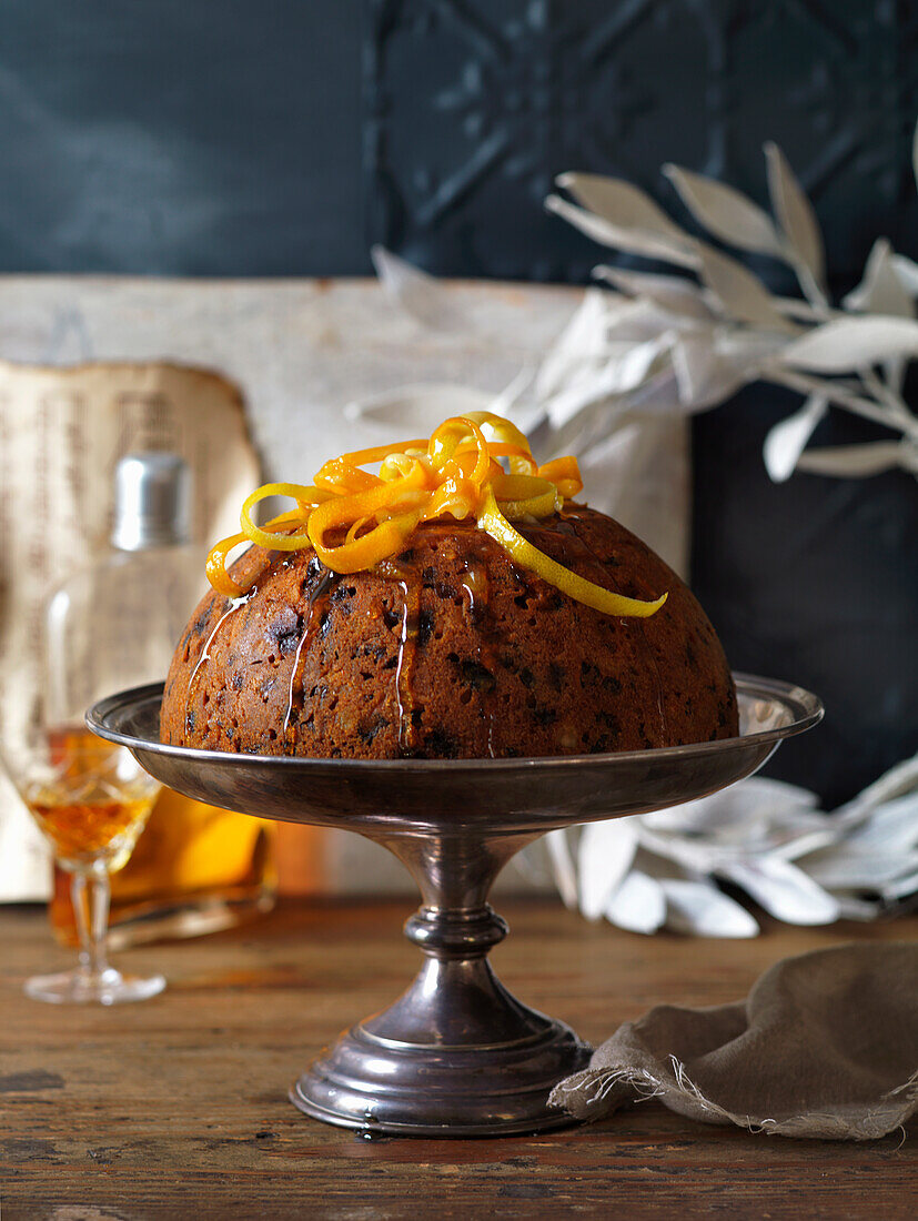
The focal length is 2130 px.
How much does the glass bottle measure along its longest side? Round it. Use a full sentence.
Answer:
Measured end to end, the glass bottle is approximately 0.21 metres.
Before I go further, how long is the dome-shaped fruit cake at pixel (450, 656)? Round it. Use a full sentence.
Answer:
A ruler laid along the dome-shaped fruit cake at pixel (450, 656) would read about 0.17 metres.
How long would the glass foot at pixel (93, 987) be if I held it up to a ruler? Round it. Use a full sentence.
Answer:
A ruler laid along the glass foot at pixel (93, 987) would read about 0.06 metres.
Planning a pinch grasp: is the cake stand pedestal foot at pixel (447, 1021) narrower than the 0.2 metres finger gap? (Y/N)
Answer:
Y.
